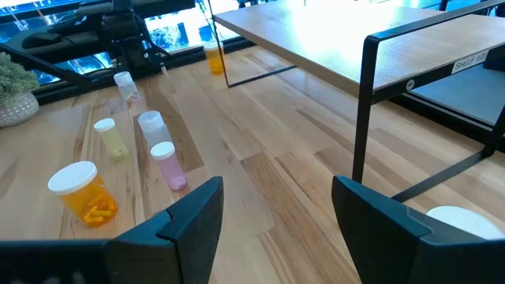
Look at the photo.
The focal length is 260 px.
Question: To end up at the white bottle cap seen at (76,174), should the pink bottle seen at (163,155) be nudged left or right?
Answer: left

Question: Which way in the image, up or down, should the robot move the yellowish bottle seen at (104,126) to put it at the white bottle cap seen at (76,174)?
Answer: down

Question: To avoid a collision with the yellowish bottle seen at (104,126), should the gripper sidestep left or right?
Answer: right

